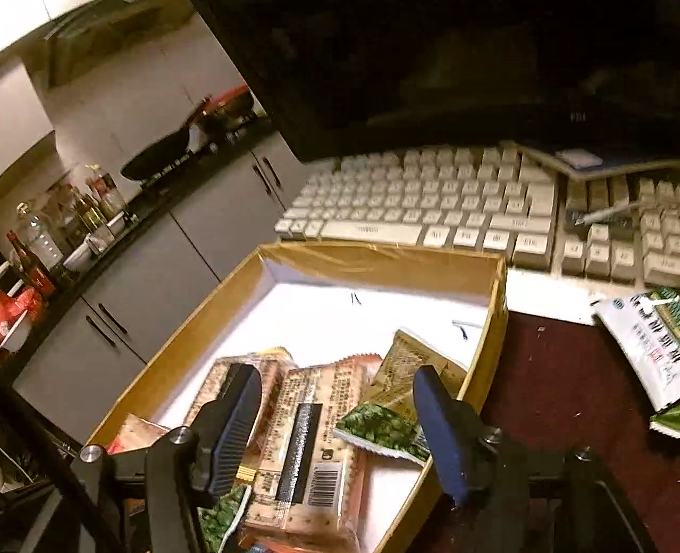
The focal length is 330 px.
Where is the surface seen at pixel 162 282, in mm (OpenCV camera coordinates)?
(-527, 14, 877)

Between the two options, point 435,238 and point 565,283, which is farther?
point 435,238

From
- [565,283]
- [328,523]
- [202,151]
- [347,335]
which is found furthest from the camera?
[202,151]

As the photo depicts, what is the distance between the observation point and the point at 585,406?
121mm

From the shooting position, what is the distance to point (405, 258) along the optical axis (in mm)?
218

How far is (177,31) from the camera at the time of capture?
112.1 cm

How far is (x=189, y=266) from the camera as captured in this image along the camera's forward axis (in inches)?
36.99

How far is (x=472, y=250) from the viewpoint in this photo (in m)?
0.213

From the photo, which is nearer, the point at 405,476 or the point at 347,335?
the point at 405,476

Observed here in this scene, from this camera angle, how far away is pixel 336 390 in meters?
0.170

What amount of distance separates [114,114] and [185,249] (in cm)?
77.6

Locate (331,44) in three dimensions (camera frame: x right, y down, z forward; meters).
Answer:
(-0.008, -0.229, 0.267)

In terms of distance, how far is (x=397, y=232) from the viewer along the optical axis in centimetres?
25.5

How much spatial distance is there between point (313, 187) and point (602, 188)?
0.964ft

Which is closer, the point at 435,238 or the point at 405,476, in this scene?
the point at 405,476

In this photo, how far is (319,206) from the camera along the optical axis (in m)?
0.338

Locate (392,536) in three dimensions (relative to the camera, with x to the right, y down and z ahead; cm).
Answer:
(1.9, 9.1, 8.8)

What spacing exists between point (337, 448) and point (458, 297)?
0.123 m

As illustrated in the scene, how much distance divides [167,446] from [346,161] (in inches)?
13.91

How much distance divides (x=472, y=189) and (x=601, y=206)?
0.107 metres

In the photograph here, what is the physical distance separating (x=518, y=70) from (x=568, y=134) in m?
0.069

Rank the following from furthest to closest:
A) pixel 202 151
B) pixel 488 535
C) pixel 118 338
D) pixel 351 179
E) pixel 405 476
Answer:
1. pixel 202 151
2. pixel 118 338
3. pixel 351 179
4. pixel 405 476
5. pixel 488 535

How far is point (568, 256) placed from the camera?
17.0cm
